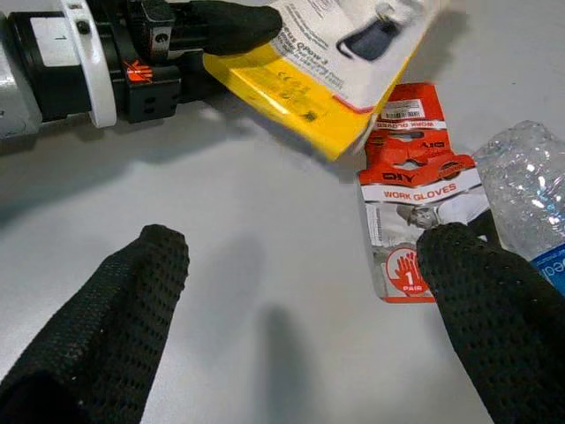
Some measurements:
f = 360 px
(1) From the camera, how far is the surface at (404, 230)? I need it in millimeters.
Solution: 196 mm
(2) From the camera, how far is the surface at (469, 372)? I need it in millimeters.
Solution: 78 mm
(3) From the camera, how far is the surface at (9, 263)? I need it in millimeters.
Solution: 171 mm
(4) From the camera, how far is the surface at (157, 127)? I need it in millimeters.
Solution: 219 mm
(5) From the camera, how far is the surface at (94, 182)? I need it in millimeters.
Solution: 197 mm
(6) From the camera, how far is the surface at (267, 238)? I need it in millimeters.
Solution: 189 mm
